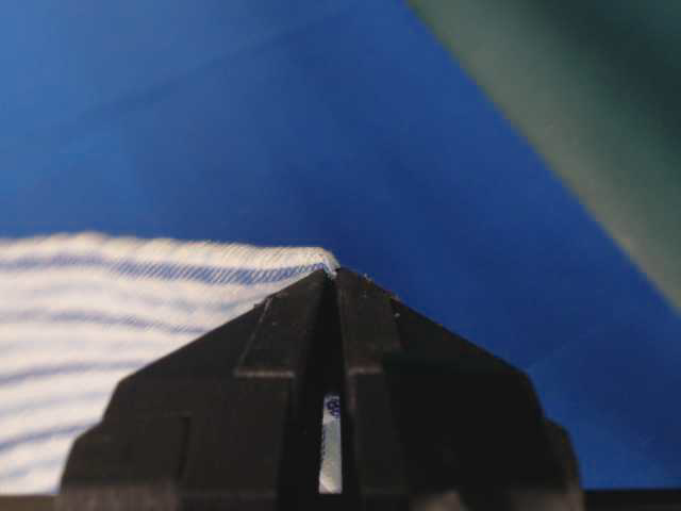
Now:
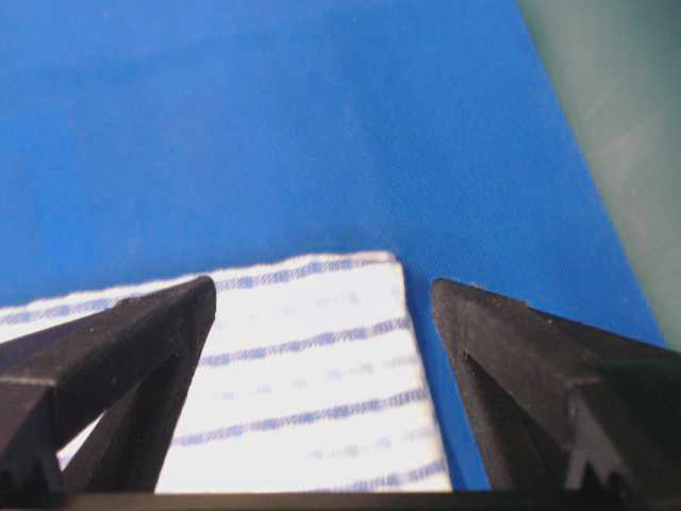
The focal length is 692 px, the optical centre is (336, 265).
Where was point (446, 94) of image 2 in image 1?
[365, 53]
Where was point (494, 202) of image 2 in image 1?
[412, 106]
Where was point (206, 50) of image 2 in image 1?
[200, 68]
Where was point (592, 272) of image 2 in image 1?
[489, 129]
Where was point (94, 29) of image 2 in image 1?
[124, 75]
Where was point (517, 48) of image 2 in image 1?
[407, 16]
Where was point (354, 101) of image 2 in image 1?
[304, 72]
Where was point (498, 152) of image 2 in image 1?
[408, 77]
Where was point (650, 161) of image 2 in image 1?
[511, 52]
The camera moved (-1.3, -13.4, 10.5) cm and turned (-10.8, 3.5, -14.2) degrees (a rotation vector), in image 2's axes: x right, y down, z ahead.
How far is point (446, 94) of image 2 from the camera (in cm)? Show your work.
In image 1: (365, 53)
Lens distortion: small
Corrected for the turn = (365, 53) rotated by (10.8, -3.5, 14.2) degrees = (396, -88)
Shift in y = -88 - 94 = -182 px
Pixels from centre = -88 - 265 = -353 px
Depth = (focal length · move down - pixels from centre · move ahead) / shift = (692 · (-13.4) - (-353) · 10.5) / (-182) = (-9272.8 - (-3706.5)) / (-182) = -5566.3 / (-182) = 30.6 cm
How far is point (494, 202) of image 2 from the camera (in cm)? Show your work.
In image 1: (412, 106)
Lens distortion: small
Corrected for the turn = (412, 106) rotated by (10.8, -3.5, 14.2) degrees = (428, -16)
Shift in y = -16 - 202 = -218 px
Pixels from centre = -16 - 265 = -281 px
Depth = (focal length · move down - pixels from centre · move ahead) / shift = (692 · (-13.4) - (-281) · 10.5) / (-218) = (-9272.8 - (-2950.5)) / (-218) = -6322.3 / (-218) = 29.0 cm
